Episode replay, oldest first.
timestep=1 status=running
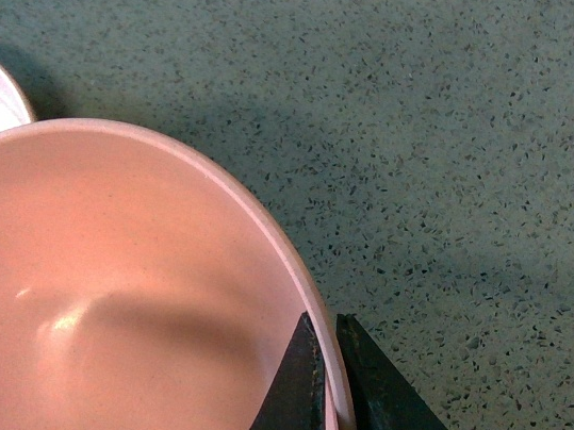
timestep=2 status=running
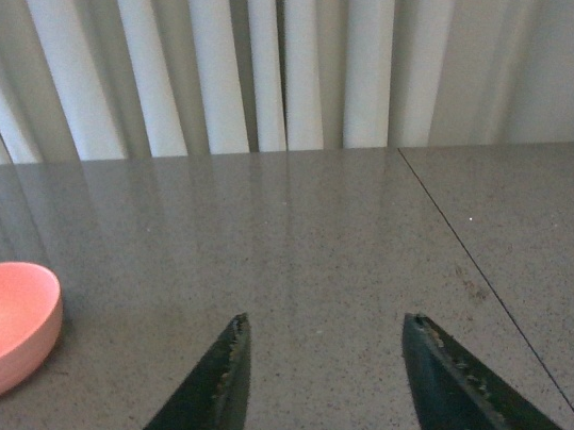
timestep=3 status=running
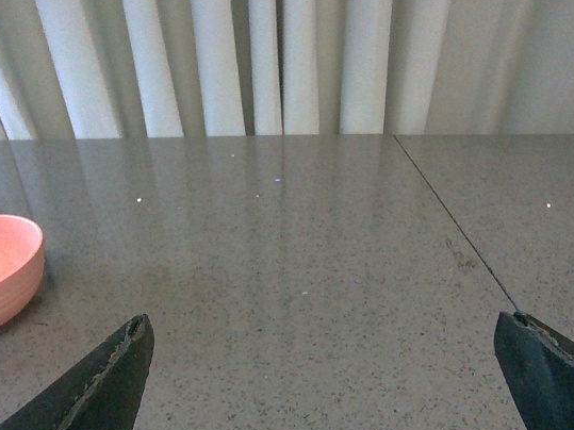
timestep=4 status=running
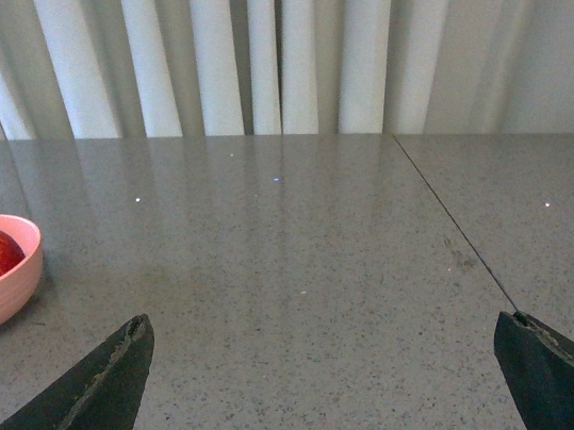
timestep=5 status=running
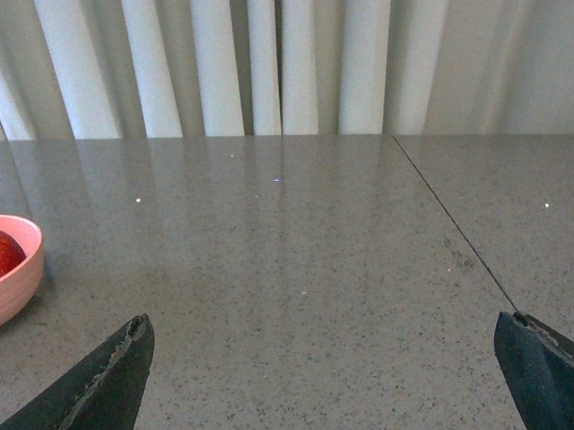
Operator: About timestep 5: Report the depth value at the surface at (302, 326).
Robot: about 319mm
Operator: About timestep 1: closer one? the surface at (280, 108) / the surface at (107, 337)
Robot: the surface at (107, 337)
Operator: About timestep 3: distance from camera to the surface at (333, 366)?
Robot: about 283mm
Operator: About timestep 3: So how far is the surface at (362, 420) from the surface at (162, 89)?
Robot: about 597mm
